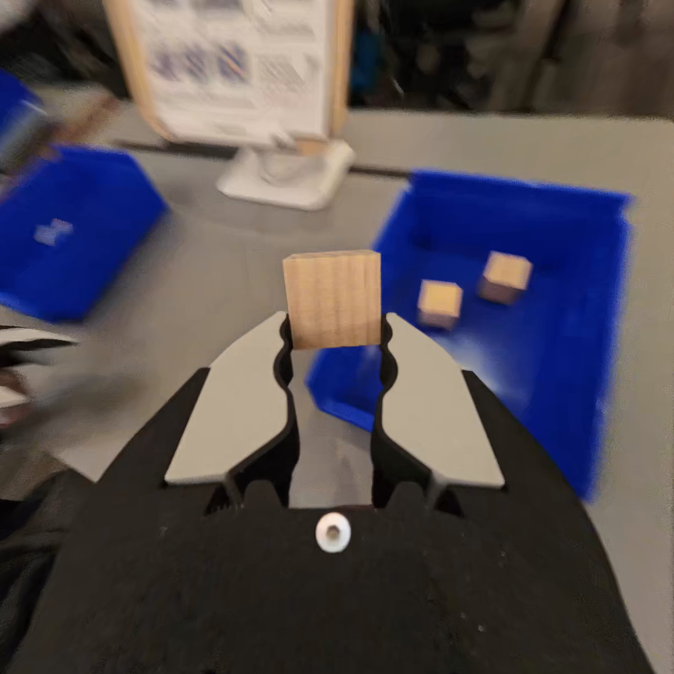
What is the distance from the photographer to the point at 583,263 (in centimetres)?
29.9

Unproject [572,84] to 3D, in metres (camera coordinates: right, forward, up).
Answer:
(1.248, 1.497, 1.335)

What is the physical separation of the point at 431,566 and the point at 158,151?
0.872 metres

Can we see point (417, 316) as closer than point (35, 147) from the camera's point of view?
Yes

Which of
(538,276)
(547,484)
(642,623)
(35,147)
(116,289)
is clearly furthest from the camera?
(35,147)

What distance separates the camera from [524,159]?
0.441m

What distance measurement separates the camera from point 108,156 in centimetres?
49.2

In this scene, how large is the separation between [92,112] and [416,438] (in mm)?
1156

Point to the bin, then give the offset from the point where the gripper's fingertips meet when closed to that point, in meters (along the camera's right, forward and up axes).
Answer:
(569, 368), offset (0.207, 0.107, -0.037)

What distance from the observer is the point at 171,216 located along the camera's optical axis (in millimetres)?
542

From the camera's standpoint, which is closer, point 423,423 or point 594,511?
point 423,423

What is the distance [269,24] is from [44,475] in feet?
5.525

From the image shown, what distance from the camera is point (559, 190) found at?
286mm

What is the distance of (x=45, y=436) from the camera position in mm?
390

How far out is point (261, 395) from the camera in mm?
82

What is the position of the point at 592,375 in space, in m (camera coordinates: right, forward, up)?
(0.198, 0.219, -0.030)

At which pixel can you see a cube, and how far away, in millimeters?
(332, 299), 117 millimeters

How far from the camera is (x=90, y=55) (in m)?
1.350

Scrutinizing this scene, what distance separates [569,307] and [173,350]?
49.3 cm
